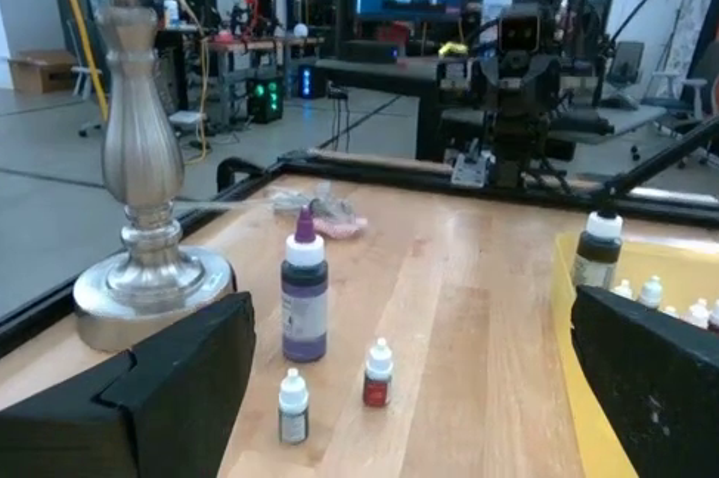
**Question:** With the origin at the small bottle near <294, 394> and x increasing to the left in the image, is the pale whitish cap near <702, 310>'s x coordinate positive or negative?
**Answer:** negative

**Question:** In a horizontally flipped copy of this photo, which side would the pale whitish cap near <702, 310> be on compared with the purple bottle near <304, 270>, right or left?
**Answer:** left

